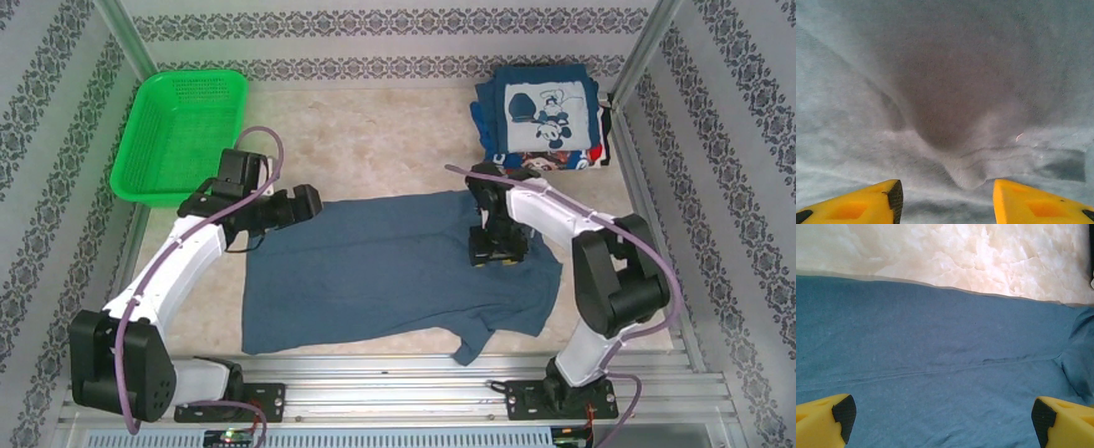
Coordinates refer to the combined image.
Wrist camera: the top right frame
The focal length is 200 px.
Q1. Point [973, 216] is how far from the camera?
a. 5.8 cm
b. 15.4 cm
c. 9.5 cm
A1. b. 15.4 cm

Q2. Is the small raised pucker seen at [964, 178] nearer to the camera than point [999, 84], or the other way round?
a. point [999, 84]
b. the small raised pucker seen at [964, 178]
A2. a. point [999, 84]

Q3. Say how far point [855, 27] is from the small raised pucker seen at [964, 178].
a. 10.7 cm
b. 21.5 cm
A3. a. 10.7 cm

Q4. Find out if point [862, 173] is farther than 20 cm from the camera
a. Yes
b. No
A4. b. No

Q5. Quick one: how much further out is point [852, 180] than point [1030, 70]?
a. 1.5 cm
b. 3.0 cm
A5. b. 3.0 cm

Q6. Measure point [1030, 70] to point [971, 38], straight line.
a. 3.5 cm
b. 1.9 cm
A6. a. 3.5 cm

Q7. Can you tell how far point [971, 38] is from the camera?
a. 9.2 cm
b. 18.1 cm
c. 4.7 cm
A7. a. 9.2 cm

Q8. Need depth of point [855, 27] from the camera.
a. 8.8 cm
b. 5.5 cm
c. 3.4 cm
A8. a. 8.8 cm

